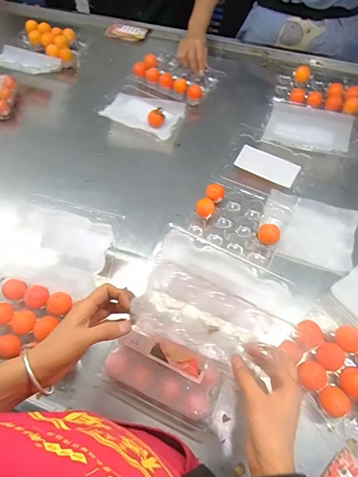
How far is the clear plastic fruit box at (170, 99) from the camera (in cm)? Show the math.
Endpoints: (98, 113), (223, 74)
True span ~ 36.4 cm
Span in the image = sqrt((223 - 98)**2 + (113 - 74)**2) = 131 px
Focal length ~ 320 px
Distance = focal length * true span / span in the image = 320 * 36.4 / 131 = 88.9 cm
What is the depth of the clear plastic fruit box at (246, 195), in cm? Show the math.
Endpoints: (259, 129), (259, 272)
True span ~ 31.5 cm
Span in the image = 272 - 129 = 143 px
Distance = focal length * true span / span in the image = 320 * 31.5 / 143 = 70.5 cm
